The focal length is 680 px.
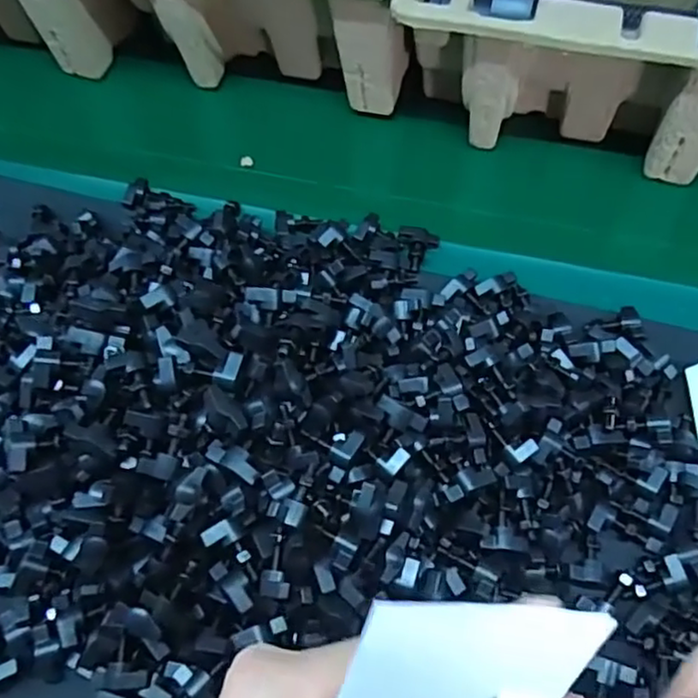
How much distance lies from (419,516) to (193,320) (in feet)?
0.484

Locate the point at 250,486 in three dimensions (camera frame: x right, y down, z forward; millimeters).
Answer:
(-45, 64, 313)

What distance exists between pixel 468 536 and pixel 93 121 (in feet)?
1.488

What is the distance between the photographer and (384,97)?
1.586 ft

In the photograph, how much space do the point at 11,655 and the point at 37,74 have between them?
0.448 meters

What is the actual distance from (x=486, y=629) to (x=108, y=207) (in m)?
0.393

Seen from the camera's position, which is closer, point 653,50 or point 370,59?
point 653,50

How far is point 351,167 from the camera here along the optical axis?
0.539 m

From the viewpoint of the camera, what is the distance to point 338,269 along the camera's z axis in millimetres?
409

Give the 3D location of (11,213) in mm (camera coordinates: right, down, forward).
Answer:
(-227, -91, 471)

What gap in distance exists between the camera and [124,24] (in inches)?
21.59

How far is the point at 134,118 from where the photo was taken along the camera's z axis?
22.18 inches

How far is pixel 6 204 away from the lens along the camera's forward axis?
1.560 ft

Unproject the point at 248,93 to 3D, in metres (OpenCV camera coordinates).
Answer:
(-0.079, -0.203, 0.547)

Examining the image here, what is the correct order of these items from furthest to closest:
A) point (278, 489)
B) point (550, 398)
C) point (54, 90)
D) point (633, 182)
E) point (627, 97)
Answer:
point (54, 90), point (633, 182), point (627, 97), point (550, 398), point (278, 489)

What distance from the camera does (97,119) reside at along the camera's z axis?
0.565m

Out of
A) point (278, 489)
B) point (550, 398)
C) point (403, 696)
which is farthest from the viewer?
point (550, 398)

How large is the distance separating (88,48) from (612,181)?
40.7 cm

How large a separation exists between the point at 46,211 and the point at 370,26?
0.241 m

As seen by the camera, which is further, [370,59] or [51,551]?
[370,59]

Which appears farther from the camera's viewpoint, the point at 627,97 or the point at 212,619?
the point at 627,97

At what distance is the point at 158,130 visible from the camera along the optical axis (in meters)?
0.567

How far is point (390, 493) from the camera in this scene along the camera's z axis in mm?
319
